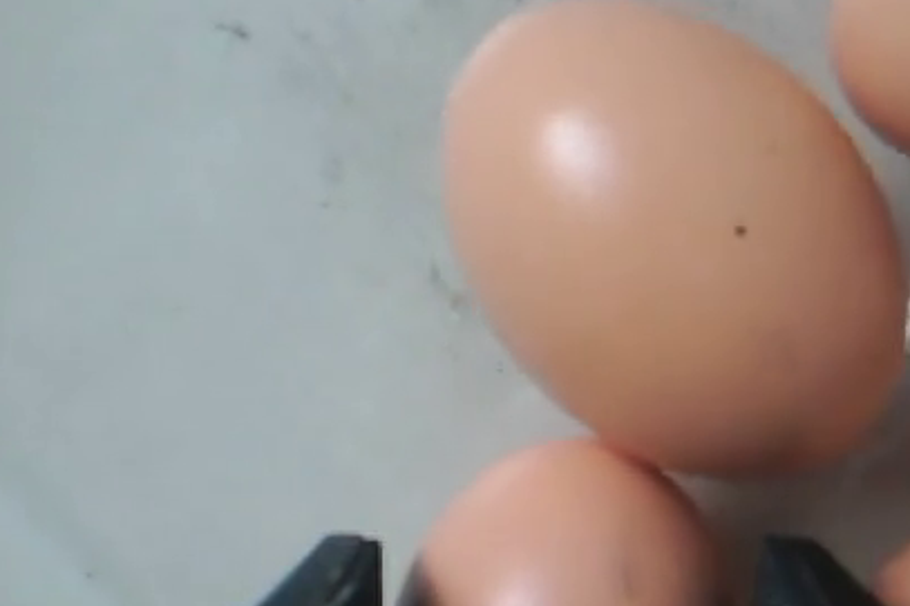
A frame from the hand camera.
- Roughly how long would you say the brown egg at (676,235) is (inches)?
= 2.1
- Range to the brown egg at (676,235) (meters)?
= 0.098
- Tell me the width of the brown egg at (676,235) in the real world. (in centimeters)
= 3.8
